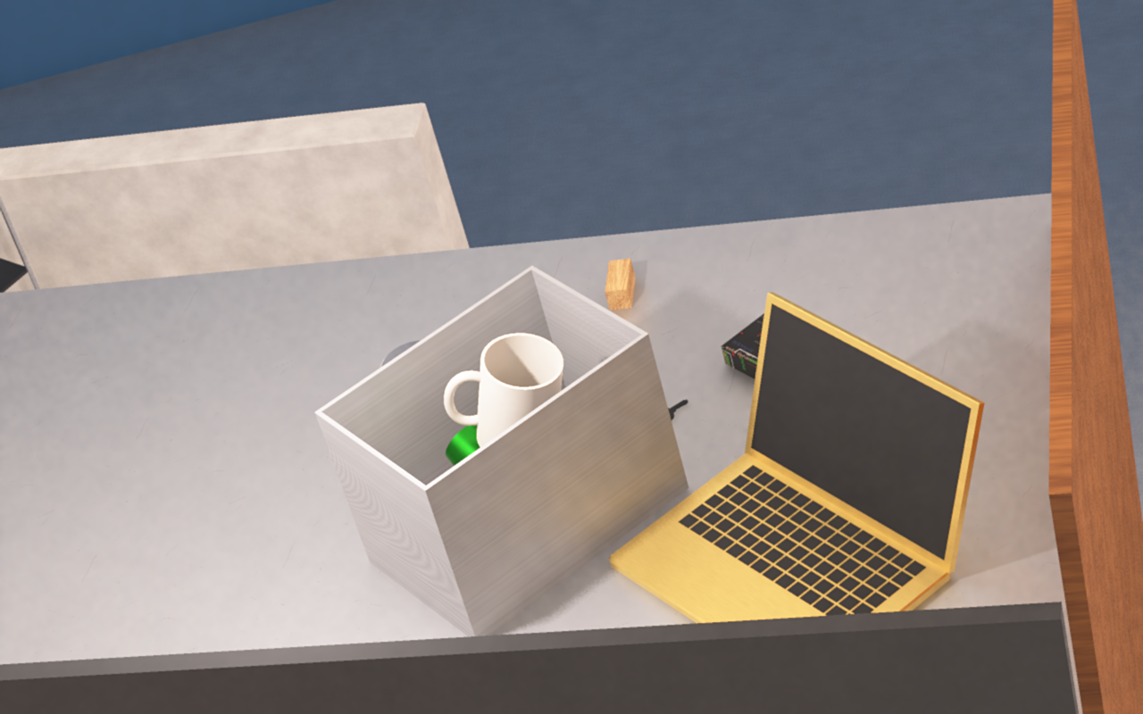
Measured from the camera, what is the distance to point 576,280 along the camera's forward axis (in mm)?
3368

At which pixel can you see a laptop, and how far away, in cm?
(821, 487), 295.1 cm

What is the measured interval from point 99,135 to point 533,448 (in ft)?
8.742

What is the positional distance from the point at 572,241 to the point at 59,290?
27.11 inches

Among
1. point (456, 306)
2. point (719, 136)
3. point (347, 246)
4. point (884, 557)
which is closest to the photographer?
point (884, 557)

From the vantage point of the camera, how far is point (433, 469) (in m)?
3.053

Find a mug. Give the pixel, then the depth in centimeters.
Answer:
(509,383), 295.0 centimeters

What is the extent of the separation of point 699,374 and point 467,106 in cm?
202.1

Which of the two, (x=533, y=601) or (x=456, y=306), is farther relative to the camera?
(x=456, y=306)

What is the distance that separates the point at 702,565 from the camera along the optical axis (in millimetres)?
2914

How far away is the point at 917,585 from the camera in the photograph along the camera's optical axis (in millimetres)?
2820

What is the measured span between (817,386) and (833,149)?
187.4cm

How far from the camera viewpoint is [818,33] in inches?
198.44

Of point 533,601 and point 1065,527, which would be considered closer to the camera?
point 1065,527

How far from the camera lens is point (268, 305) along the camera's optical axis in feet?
11.383

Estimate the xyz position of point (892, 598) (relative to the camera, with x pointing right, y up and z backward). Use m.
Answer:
(0.325, -0.245, -2.814)

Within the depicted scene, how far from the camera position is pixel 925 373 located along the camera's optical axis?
2805 mm

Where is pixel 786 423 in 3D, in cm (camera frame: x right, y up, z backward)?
(23.0, -7.1, -297.6)

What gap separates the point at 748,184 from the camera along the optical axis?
472.7 centimetres
